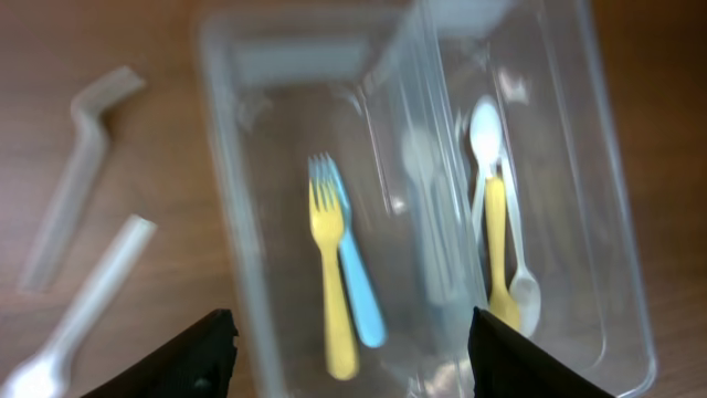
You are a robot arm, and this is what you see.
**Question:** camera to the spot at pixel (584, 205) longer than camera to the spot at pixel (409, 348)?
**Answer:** yep

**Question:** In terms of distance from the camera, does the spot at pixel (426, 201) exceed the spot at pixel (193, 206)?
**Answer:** yep

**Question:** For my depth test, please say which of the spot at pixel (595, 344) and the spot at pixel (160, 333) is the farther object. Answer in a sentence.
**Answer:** Depth comparison of the spot at pixel (595, 344) and the spot at pixel (160, 333): the farther is the spot at pixel (595, 344).

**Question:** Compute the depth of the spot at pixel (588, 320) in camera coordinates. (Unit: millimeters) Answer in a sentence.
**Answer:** The distance from the camera to the spot at pixel (588, 320) is 361 millimeters.

